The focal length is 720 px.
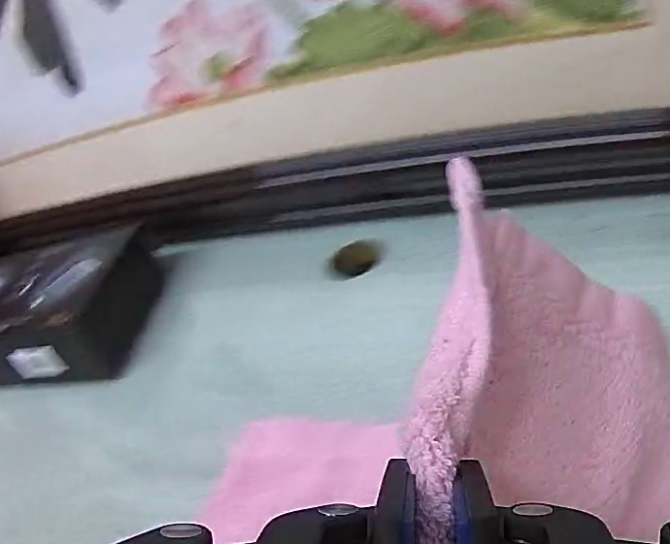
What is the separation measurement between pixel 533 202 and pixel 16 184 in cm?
40.9

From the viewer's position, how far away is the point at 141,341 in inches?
17.70

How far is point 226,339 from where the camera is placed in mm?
418

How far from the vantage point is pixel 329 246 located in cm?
45.1

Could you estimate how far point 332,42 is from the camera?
1.334ft

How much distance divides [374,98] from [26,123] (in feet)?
0.945

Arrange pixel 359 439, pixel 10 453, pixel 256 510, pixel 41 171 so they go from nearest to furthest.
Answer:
1. pixel 256 510
2. pixel 359 439
3. pixel 10 453
4. pixel 41 171

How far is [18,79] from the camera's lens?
50.9 cm

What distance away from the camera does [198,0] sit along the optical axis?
0.426 meters

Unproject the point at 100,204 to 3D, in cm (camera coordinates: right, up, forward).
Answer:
(-17.6, 5.1, 52.3)

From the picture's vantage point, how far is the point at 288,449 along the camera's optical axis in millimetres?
315

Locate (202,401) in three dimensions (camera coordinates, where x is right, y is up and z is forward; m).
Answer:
(-0.072, -0.069, 0.383)

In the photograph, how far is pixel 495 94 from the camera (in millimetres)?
384

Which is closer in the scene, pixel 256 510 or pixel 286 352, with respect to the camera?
pixel 256 510

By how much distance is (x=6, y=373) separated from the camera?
448mm

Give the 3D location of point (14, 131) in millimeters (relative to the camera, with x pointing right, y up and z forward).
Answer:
(-259, 113, 535)

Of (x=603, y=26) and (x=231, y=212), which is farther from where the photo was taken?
(x=231, y=212)

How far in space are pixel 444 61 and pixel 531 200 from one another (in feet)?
0.305

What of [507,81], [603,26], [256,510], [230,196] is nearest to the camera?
[256,510]

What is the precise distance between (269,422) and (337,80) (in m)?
0.201

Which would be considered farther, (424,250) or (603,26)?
(424,250)

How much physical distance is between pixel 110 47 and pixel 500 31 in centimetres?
26.3

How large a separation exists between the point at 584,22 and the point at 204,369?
27.8cm
